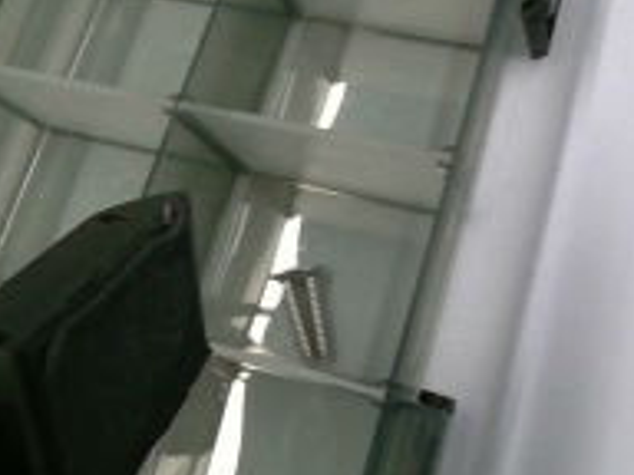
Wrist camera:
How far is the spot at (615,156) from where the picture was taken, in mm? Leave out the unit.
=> 175
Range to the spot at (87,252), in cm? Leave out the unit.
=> 8.2
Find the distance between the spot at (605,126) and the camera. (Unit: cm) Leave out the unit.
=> 17.8
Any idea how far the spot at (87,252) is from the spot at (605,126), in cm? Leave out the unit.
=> 14.1
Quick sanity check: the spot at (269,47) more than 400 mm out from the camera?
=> No
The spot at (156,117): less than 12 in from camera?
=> Yes
